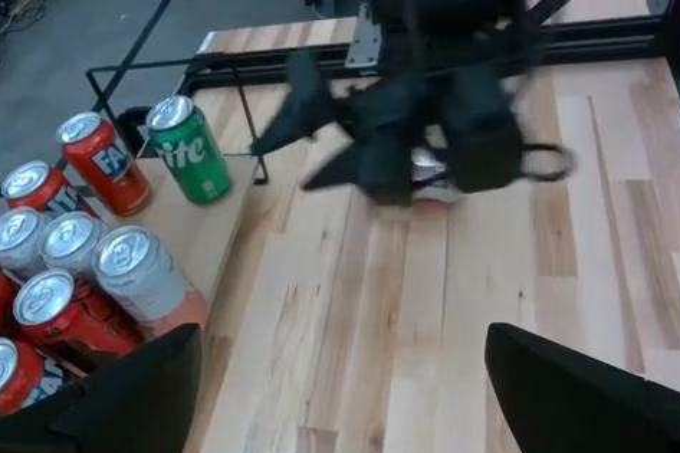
(1) Which side of the green can near (x=184, y=143), left or right, should a spoon go if it must sit between the green can near (x=184, y=143) and the silver can near (x=15, y=232) in the picture?
Solution: Left.
(2) Suppose the green can near (x=184, y=143) and the silver can near (x=15, y=232) trade spots. Would the green can near (x=184, y=143) then be the one farther left in the image?
Solution: Yes.
(3) If you counted objects on each side of the photo's vertical midline, which side's count, right or left, would leave out the red can near (x=98, y=156)?
Solution: Right.
(4) Does dragging the red can near (x=98, y=156) leftward take it away from the middle of the image?
Solution: Yes.
